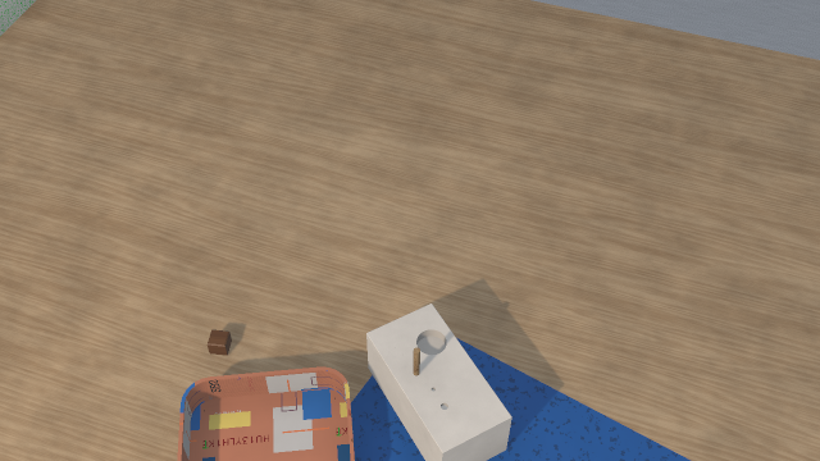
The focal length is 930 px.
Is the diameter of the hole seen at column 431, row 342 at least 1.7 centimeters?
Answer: yes
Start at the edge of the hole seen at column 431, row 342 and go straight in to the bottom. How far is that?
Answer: 1.3 centimeters
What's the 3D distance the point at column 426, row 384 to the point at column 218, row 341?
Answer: 24.9 centimeters
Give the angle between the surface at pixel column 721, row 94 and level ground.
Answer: 0°
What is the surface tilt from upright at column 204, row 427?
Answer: 90°
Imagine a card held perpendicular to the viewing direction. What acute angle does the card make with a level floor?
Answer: 40°
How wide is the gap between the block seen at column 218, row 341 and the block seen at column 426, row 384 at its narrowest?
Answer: 15.9 centimeters
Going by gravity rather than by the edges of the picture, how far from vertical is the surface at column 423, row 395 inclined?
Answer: 90°
